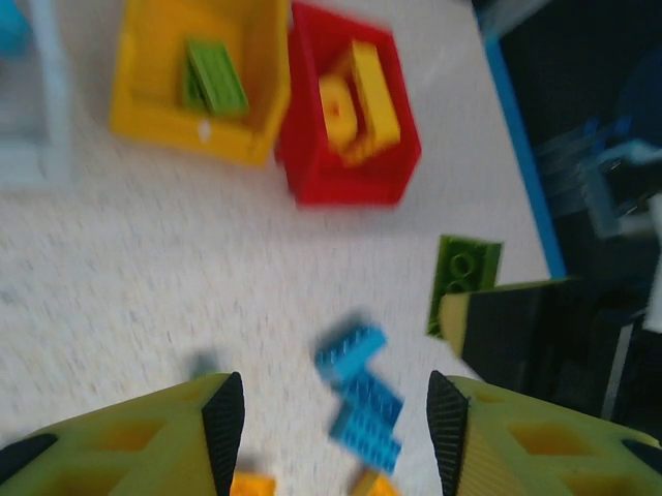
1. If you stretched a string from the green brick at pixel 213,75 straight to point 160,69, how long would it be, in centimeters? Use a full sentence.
The distance separating the green brick at pixel 213,75 and point 160,69 is roughly 5.0 centimeters.
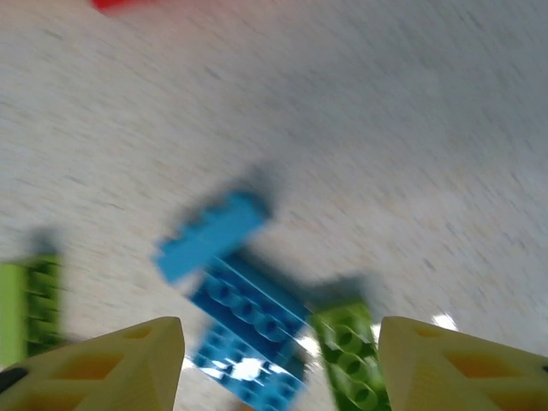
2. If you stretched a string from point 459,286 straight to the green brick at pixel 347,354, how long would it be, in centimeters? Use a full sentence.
The distance separating point 459,286 and the green brick at pixel 347,354 is roughly 7.5 centimeters.
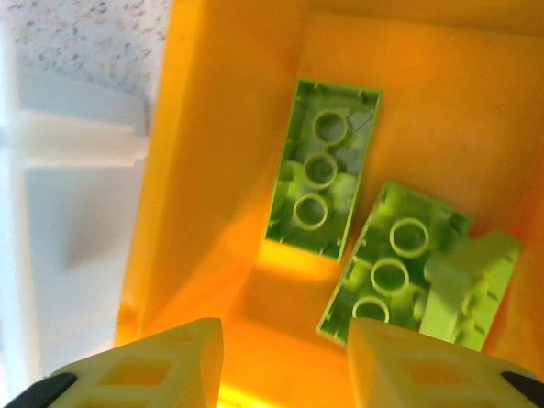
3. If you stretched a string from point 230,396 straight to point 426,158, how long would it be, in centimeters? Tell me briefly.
The distance separating point 230,396 and point 426,158 is roughly 11.8 centimeters.
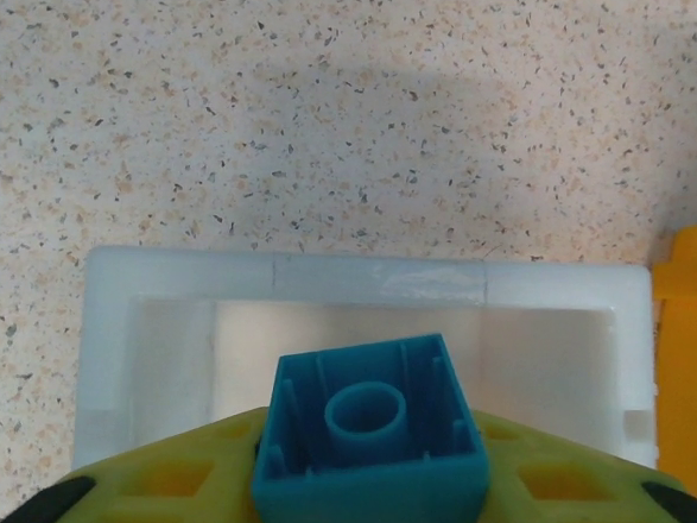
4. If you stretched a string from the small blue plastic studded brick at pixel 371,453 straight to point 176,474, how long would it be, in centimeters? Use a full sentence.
The distance separating the small blue plastic studded brick at pixel 371,453 and point 176,474 is roughly 3.0 centimeters.
